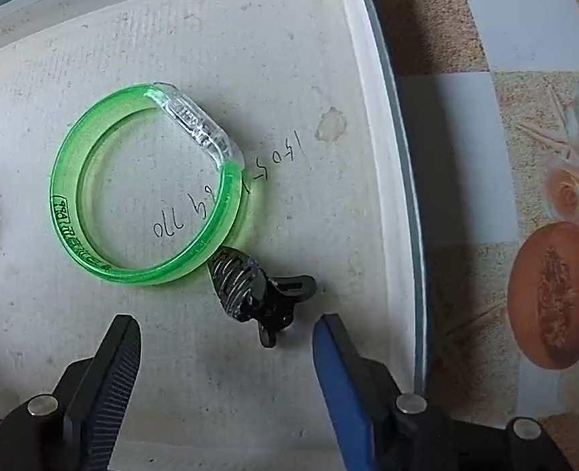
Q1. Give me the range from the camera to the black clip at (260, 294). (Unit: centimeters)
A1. 12.5 centimeters

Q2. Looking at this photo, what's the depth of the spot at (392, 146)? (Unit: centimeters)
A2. 12.1 centimeters

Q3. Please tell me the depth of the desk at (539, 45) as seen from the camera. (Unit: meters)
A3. 0.142 meters

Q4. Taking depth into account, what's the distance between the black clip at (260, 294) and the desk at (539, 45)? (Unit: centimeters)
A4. 15.6 centimeters

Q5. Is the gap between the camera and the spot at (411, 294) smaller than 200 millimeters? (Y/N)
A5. Y

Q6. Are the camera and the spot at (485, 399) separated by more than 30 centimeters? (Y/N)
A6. N

